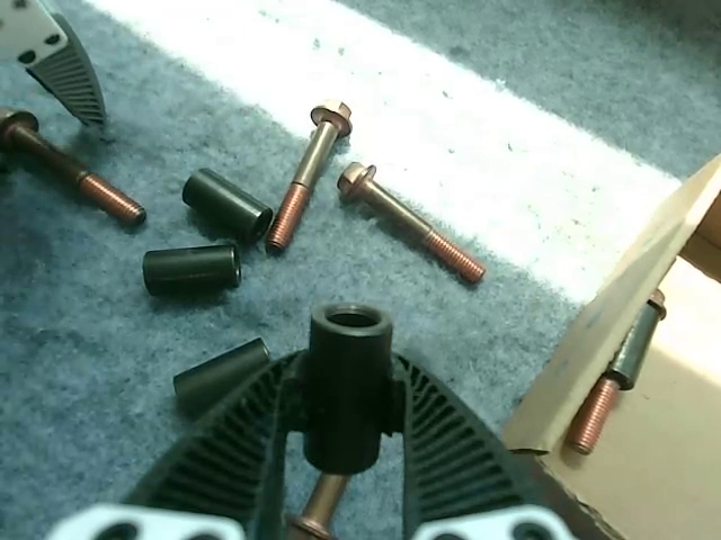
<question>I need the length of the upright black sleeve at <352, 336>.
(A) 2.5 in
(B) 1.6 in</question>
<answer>B</answer>
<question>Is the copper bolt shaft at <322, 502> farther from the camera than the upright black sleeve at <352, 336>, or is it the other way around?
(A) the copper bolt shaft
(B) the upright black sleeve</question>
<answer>A</answer>
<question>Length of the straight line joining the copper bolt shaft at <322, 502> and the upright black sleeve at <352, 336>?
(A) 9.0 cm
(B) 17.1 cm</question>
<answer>A</answer>
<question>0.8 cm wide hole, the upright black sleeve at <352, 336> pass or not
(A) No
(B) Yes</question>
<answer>A</answer>
